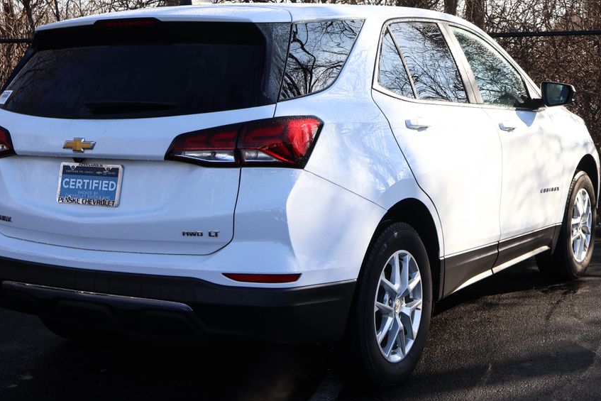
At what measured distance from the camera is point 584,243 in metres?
6.20

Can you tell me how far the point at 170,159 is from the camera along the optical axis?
10.5ft

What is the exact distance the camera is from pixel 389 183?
3.59 metres

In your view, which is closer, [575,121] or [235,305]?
[235,305]

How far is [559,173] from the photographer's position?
18.1 ft

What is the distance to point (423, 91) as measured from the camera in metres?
4.13

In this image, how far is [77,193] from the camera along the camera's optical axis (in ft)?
11.1

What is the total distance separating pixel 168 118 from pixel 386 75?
1.16 metres

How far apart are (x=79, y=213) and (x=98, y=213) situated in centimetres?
10

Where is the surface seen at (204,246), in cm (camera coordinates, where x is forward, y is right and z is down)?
(316, -37, 18)

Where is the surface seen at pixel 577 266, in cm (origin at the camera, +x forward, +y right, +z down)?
(602, 202, 48)

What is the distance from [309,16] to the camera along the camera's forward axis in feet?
11.6

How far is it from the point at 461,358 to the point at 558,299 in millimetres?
1532

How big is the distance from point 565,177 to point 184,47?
327 centimetres

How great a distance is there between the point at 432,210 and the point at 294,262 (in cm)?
107

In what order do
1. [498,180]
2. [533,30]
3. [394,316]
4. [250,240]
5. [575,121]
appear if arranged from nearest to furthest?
[250,240] → [394,316] → [498,180] → [575,121] → [533,30]

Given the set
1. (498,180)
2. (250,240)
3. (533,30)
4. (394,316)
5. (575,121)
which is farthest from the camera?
(533,30)

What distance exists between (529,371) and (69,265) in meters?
2.26

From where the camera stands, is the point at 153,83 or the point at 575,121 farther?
the point at 575,121

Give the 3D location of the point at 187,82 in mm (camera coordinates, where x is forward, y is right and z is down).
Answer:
(3291, -455, -475)

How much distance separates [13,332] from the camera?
4869mm

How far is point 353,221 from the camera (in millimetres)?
3377
